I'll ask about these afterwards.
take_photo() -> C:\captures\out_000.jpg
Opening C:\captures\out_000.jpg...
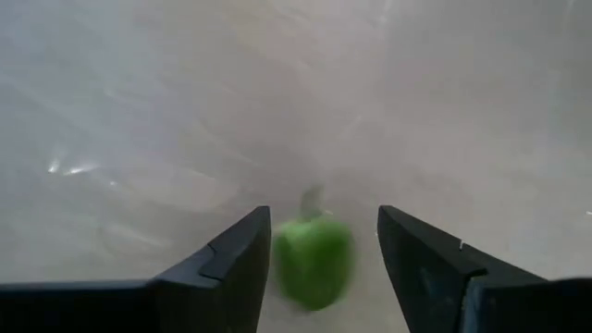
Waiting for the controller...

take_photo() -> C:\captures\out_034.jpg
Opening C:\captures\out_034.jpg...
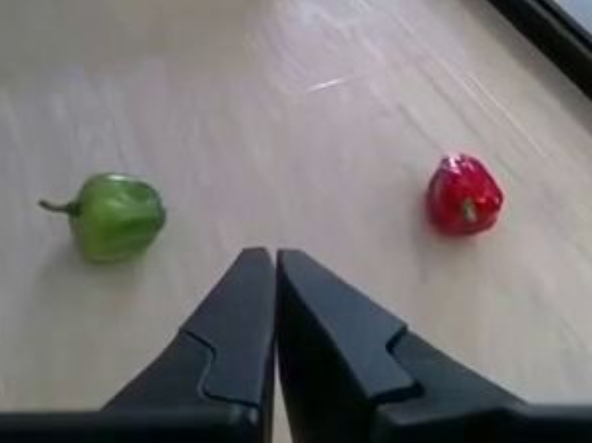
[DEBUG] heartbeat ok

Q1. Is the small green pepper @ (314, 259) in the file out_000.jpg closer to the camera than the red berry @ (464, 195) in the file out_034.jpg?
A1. Yes.

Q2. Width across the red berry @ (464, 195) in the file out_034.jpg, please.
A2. 0.030 meters.

